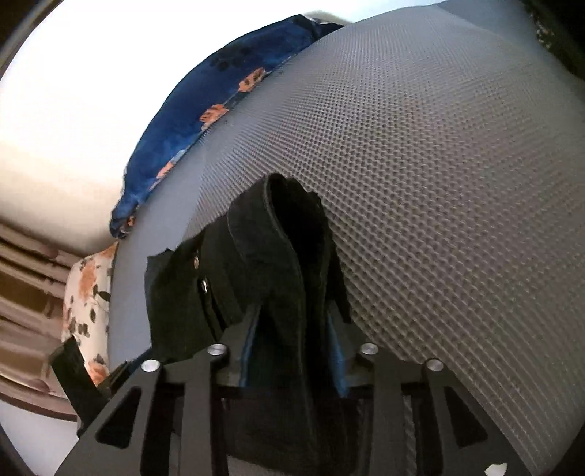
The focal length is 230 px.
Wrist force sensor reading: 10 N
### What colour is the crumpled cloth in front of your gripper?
The crumpled cloth is black.

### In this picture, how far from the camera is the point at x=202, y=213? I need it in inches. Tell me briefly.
From where the picture was taken, the point at x=202, y=213 is about 11.8 inches away.

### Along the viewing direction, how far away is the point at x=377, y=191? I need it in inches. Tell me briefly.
The camera is separated from the point at x=377, y=191 by 6.0 inches.

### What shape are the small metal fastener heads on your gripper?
The fastener heads are round.

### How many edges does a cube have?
A cube has twelve edges.

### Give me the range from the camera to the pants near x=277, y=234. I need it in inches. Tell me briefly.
The camera sees the pants near x=277, y=234 at a depth of 4.7 inches.

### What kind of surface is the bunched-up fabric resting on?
It is resting on a grey, textured, mattress-like surface.

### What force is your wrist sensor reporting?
My wrist sensor is reporting 10 N.

